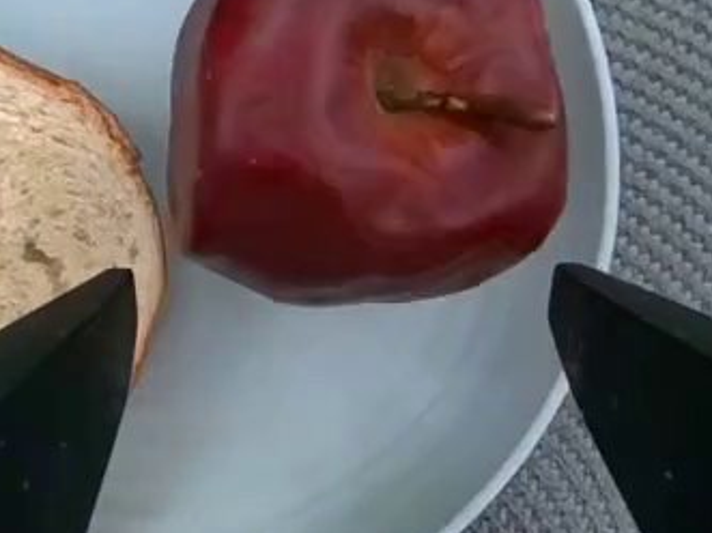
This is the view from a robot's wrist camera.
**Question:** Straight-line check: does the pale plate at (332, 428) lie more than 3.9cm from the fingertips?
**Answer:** Yes

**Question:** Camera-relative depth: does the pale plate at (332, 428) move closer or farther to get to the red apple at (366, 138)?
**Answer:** Closer

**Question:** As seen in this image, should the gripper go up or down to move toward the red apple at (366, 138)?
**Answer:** Up

